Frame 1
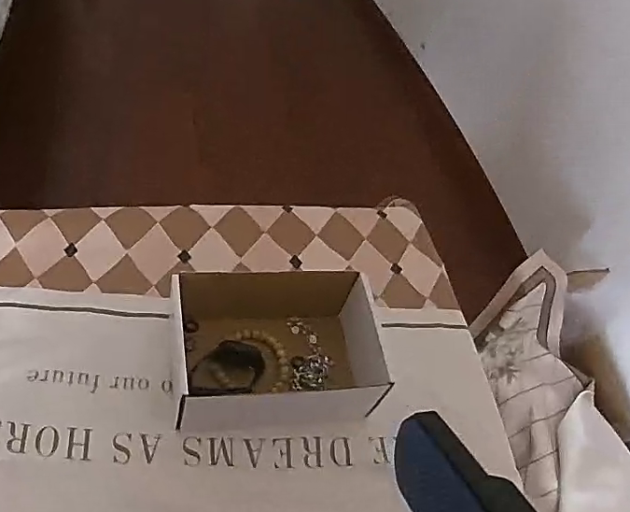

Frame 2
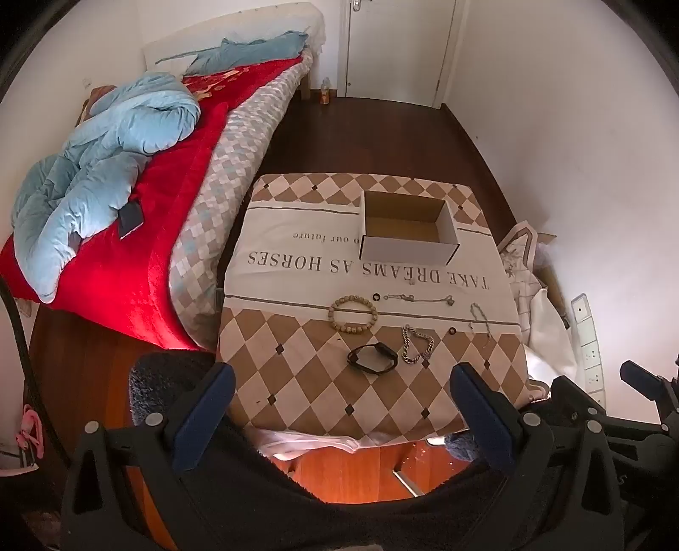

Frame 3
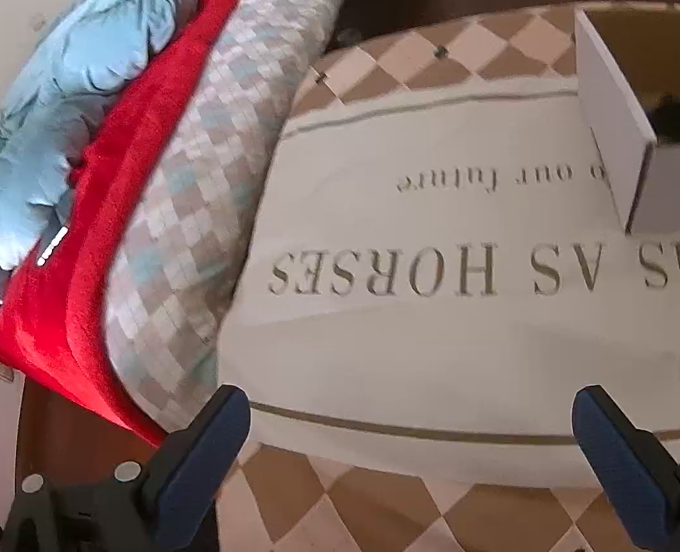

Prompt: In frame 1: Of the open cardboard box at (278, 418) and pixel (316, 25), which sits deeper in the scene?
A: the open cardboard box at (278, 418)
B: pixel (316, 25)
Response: B

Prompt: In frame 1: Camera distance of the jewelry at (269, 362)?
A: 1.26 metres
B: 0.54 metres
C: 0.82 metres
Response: B

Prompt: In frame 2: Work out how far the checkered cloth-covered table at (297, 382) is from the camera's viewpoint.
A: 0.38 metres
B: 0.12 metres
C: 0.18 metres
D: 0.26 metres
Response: A

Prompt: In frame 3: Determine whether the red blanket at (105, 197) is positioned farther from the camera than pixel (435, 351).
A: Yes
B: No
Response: A

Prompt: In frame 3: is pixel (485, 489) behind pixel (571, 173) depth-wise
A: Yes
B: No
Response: B

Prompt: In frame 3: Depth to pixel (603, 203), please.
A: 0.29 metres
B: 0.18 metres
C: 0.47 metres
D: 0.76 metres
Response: B

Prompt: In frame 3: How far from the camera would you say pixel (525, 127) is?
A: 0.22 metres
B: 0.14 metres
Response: A

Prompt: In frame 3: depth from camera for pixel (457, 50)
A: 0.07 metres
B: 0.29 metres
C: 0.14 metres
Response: B

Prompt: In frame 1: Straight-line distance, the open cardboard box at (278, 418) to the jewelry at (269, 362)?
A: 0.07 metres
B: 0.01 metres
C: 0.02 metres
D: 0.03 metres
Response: A

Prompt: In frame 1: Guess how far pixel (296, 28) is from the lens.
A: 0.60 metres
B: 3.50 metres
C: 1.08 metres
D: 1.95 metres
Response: D

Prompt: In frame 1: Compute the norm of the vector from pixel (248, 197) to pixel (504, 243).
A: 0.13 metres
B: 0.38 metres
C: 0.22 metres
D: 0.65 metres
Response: D

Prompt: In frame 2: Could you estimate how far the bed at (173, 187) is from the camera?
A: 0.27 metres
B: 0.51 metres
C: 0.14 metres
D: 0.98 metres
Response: B

